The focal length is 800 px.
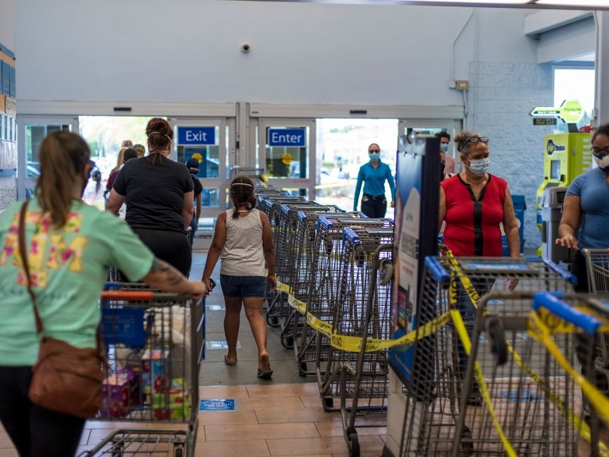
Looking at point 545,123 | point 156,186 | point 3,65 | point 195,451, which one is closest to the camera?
point 195,451

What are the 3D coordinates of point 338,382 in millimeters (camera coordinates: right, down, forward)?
(228, 1025, 5329)

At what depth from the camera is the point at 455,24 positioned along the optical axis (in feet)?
47.0

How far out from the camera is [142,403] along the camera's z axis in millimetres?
3348

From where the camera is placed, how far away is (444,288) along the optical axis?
320cm

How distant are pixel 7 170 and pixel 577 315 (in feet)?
20.4

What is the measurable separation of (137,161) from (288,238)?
6.58 ft

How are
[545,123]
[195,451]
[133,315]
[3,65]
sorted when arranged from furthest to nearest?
1. [545,123]
2. [3,65]
3. [195,451]
4. [133,315]

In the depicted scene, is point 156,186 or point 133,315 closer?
point 133,315

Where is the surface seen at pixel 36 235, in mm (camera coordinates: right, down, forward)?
(-849, 24, 2533)

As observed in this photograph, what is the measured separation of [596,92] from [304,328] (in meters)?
6.43

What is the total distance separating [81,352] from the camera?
2.55m

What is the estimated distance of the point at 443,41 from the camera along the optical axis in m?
14.3

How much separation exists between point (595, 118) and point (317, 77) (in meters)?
5.18

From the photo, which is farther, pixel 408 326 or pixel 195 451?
pixel 195 451

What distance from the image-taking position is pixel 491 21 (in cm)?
1442

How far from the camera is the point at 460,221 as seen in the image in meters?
4.87

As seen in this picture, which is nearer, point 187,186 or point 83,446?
point 83,446

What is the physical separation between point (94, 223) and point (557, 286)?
1854 millimetres

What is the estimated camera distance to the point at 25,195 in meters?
13.5

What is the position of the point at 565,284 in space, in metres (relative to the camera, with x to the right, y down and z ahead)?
(1.05, 0.23, 3.22)

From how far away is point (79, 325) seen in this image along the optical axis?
8.34 ft

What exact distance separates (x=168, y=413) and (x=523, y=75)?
1253 cm
